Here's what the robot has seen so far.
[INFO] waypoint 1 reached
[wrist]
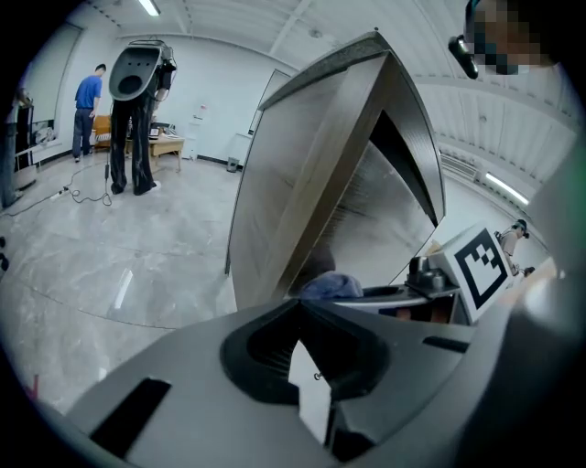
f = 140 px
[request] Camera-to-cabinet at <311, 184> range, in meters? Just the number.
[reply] 0.117
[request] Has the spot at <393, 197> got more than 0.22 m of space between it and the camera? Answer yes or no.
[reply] no
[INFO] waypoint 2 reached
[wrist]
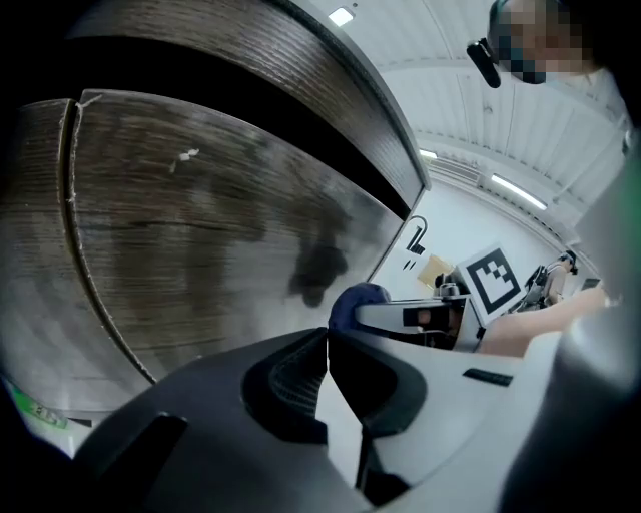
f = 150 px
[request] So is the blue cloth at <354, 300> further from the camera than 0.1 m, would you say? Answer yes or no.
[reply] yes
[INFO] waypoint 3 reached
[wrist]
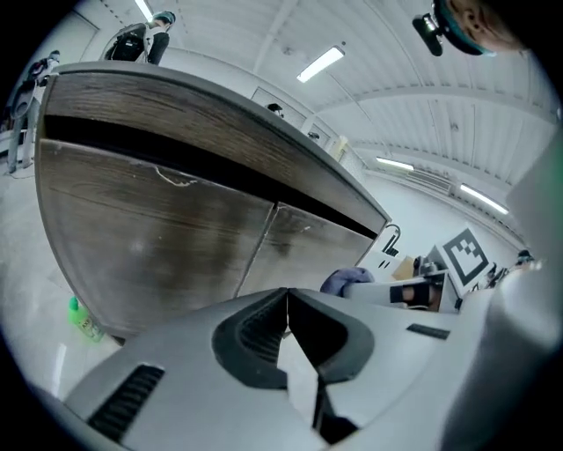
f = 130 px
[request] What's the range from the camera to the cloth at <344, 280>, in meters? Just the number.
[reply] 0.168
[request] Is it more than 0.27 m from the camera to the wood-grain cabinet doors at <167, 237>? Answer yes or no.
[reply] no
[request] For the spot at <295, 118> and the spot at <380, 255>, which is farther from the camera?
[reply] spot at <295, 118>
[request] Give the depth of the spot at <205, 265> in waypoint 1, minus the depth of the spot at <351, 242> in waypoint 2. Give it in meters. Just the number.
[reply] 0.456
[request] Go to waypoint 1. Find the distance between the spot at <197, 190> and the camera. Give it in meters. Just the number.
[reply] 1.295
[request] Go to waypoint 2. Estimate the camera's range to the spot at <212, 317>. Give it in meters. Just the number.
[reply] 0.119
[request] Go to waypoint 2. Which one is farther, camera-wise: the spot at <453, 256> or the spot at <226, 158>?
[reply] spot at <453, 256>
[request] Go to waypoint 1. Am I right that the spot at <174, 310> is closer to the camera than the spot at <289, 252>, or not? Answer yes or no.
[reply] no
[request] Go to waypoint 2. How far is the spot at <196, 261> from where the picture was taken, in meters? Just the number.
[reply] 0.087
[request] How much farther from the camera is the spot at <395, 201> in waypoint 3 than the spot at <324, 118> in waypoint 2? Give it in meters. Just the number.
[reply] 3.350
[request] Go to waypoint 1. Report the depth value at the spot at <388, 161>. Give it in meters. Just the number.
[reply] 0.112
